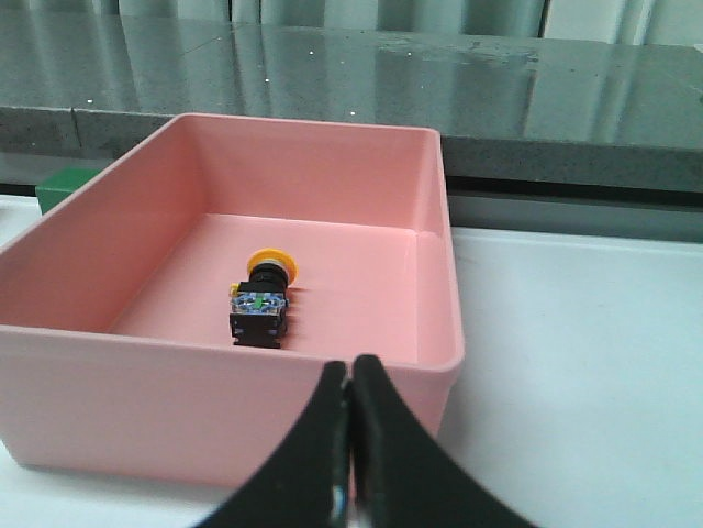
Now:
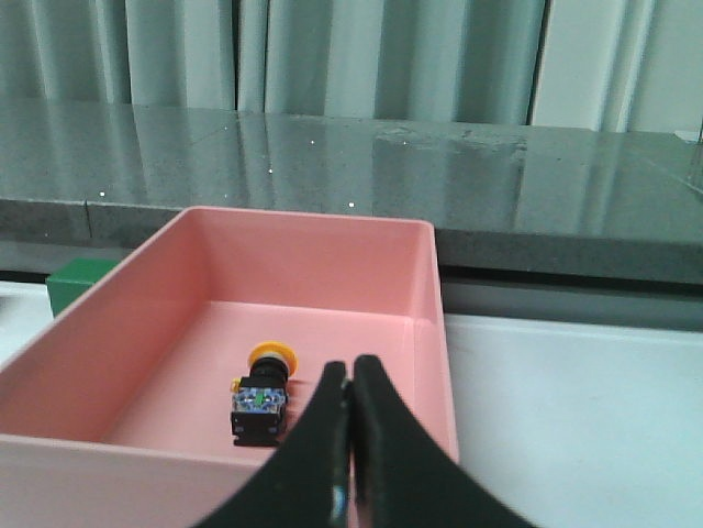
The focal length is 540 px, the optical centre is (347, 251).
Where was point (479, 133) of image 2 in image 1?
[488, 45]
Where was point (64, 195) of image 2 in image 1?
[49, 102]
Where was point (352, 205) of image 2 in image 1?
[353, 113]
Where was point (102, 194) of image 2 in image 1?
[90, 101]
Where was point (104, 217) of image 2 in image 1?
[93, 124]
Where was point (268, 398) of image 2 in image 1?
[268, 302]
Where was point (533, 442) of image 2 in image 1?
[536, 347]
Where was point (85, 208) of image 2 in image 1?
[72, 115]
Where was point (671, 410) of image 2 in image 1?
[678, 318]
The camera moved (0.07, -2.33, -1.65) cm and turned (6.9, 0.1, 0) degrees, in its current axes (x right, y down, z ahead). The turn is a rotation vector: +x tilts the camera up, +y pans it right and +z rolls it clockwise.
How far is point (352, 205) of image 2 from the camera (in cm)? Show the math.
In image 1: (353, 113)
Lens distortion: small
With the camera's turn undone = (353, 113) rotated by (-6.9, -0.1, 0) degrees = (352, 181)
Disparity in y = 181 - 205 = -24 px
Pixels from centre = 181 - 251 = -70 px
Depth = (focal length * move down - pixels from centre * move ahead) / disparity = (540 * (-2.33) - (-70) * (-1.65)) / (-24) = (-1258.2 - 115.5) / (-24) = -1373.7 / (-24) = 57.2 cm
